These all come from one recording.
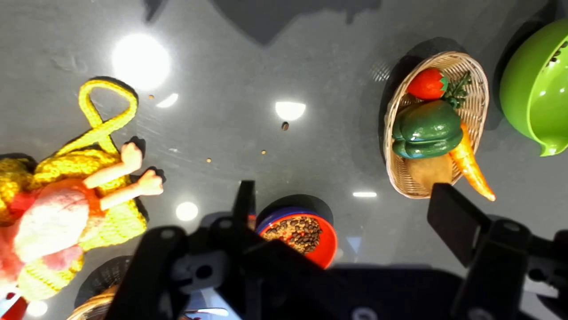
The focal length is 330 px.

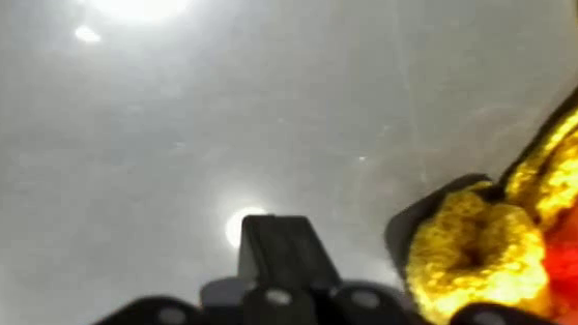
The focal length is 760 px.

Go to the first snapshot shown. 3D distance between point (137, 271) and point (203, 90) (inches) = 13.8
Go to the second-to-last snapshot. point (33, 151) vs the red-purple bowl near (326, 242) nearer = point (33, 151)
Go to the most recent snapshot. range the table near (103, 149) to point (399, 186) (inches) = 6.7
